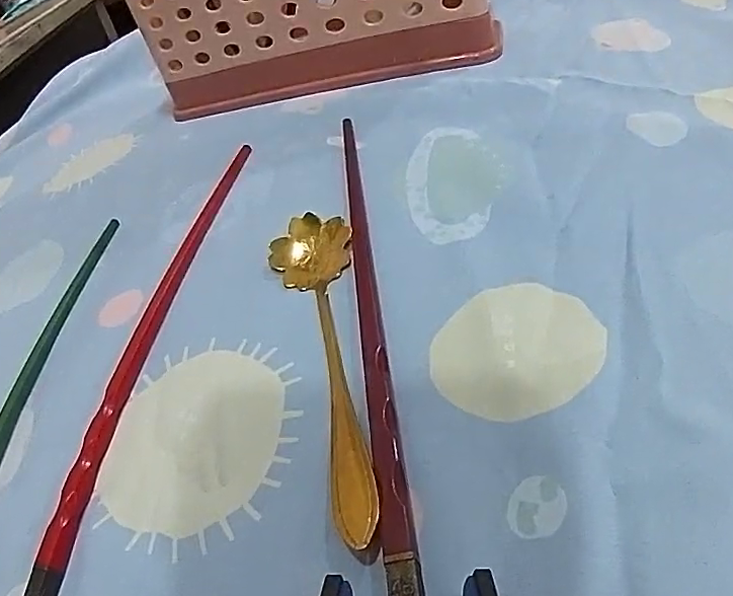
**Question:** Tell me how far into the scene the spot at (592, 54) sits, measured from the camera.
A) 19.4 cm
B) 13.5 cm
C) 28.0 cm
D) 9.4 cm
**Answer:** C

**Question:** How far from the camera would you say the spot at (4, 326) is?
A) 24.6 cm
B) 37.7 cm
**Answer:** A

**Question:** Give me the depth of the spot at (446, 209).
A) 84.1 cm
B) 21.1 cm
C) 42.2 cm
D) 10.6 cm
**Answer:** B

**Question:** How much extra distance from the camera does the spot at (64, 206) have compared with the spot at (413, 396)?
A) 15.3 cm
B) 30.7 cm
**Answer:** A

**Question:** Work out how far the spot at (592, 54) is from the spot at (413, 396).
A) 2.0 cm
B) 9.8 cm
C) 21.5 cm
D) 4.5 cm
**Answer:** C

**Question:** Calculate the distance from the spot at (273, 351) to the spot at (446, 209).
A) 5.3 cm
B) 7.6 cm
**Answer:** B

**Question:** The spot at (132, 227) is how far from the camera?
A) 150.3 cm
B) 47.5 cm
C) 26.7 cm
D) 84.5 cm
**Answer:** C

